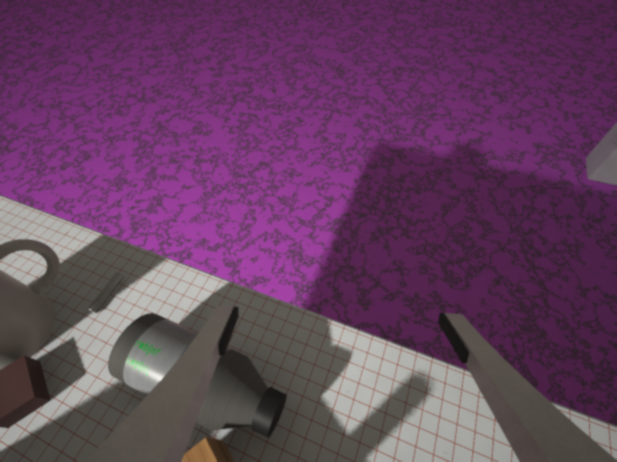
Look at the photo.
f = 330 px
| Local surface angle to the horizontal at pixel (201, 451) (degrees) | 0 |
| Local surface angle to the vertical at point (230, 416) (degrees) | 39 |
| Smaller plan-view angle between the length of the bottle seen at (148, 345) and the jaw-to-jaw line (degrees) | 22 |
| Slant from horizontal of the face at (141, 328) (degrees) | 21 |
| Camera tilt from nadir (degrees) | 35 |
